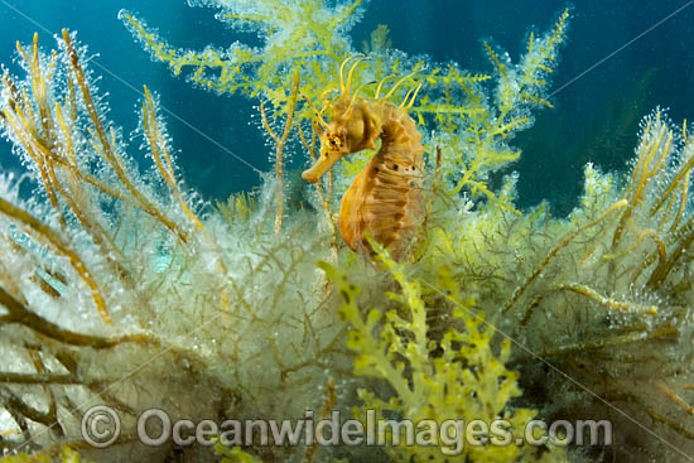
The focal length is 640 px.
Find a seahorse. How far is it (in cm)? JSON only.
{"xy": [382, 174], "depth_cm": 25.6}
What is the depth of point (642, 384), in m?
0.21
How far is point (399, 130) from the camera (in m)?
0.26
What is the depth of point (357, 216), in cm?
25.5
